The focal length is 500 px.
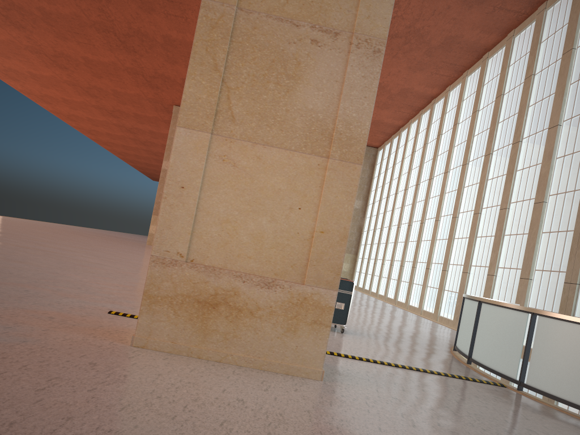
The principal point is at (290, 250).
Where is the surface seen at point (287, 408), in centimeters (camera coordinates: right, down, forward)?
(-3, 195, 619)

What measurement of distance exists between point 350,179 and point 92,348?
467 cm

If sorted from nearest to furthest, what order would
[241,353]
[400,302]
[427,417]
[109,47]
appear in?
[427,417] → [241,353] → [400,302] → [109,47]

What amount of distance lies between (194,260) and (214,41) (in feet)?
11.4

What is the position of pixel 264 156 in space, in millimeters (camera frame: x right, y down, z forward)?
(-403, -1498, 8007)

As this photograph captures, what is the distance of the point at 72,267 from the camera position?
1773 centimetres

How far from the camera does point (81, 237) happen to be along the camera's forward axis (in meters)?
44.5

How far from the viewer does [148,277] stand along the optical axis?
7.86 m

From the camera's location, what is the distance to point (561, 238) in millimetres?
20684

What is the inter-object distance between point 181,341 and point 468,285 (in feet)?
78.8

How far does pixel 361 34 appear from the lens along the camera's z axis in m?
8.07

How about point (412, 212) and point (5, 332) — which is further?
point (412, 212)

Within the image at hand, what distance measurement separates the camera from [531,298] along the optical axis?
72.2 ft

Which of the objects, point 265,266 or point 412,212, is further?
point 412,212

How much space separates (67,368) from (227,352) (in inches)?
100

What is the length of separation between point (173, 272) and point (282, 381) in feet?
7.85

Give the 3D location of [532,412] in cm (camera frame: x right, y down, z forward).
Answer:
(422, 282, 873)

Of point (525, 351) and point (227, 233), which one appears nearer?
point (227, 233)

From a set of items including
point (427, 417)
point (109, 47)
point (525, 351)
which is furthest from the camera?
point (109, 47)

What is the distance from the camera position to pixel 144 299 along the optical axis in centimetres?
786

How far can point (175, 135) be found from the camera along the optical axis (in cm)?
790

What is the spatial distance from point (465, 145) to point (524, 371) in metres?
25.9

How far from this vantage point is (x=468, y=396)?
905 cm
